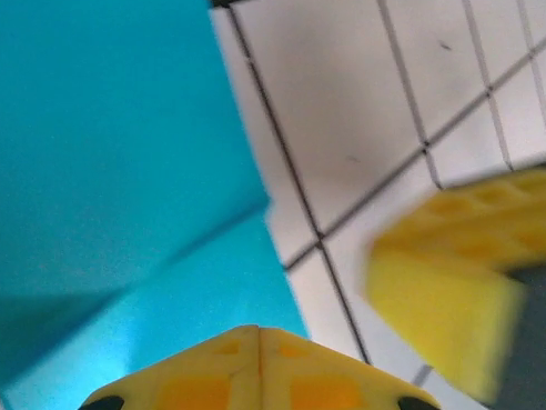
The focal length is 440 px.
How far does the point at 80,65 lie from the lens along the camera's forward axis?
0.12m

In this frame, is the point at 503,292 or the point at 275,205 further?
the point at 275,205

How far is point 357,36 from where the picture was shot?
0.21 metres

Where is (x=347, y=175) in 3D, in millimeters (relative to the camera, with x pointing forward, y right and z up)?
(199, 33, 14)

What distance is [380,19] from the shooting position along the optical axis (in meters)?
0.22

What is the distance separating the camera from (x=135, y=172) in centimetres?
12.9

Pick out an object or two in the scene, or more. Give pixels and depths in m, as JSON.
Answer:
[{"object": "thin teal-blue folded paper sheet", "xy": [62, 121], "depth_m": 0.114}]

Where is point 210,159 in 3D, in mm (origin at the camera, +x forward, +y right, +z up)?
(147, -21, 15)

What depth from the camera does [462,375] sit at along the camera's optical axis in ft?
0.35

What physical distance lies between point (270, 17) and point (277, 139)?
0.158 ft

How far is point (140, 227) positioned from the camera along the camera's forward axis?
0.424 feet

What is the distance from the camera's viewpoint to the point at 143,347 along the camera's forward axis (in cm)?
12.9

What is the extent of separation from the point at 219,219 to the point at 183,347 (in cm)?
4.3

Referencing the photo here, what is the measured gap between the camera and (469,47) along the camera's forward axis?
29.0cm

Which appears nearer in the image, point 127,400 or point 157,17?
point 127,400

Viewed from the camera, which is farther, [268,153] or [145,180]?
[268,153]

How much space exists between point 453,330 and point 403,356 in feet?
0.42

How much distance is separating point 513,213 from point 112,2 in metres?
0.12
